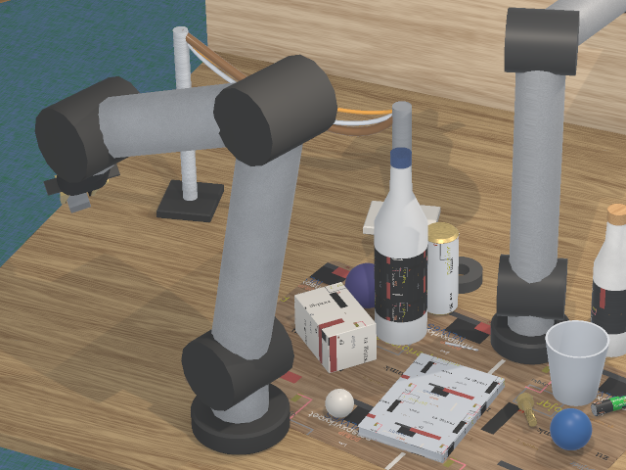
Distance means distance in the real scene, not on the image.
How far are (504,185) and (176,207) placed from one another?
1.715 ft

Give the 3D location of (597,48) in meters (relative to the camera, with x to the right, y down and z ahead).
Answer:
(0.459, -0.301, 3.761)

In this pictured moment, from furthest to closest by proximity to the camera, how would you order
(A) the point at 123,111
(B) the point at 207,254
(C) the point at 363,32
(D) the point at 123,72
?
(D) the point at 123,72
(C) the point at 363,32
(B) the point at 207,254
(A) the point at 123,111

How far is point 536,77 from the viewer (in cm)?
309.2

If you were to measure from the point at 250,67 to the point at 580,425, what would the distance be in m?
1.176

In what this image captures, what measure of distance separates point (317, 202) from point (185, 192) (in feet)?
0.686

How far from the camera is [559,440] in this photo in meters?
3.115

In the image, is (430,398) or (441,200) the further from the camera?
(441,200)

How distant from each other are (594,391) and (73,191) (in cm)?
76.7

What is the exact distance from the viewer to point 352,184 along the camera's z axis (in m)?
3.714

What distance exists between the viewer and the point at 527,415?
3.183 metres

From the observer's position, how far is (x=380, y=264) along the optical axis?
328.9 cm

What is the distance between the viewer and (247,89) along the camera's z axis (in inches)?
109.96

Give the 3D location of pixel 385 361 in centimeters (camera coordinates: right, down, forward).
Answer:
(10.4, 18.1, 331.7)

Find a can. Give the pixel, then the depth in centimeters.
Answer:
[442, 268], 335.8 centimeters

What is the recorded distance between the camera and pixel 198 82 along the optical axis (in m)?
3.998

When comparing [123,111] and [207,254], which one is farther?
[207,254]

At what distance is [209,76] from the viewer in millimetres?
4014

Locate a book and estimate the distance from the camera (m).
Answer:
(431, 407), 3.202 m
